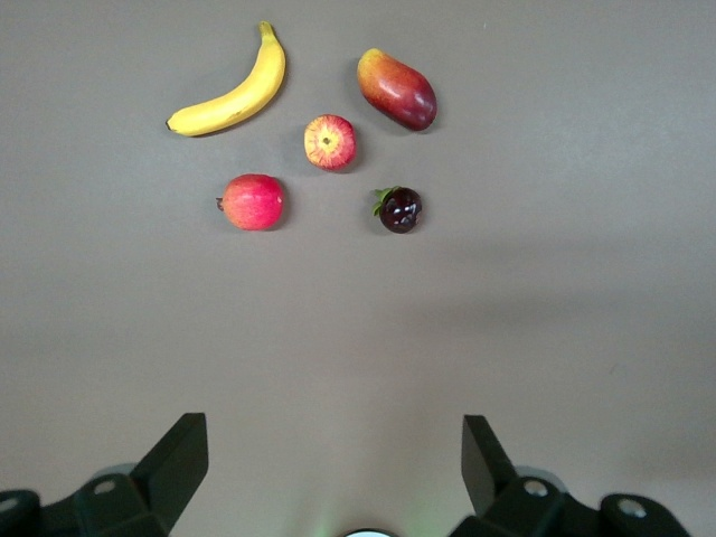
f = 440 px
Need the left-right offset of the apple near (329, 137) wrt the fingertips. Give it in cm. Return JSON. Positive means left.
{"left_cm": 3}
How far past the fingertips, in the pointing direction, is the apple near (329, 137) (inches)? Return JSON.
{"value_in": 16}
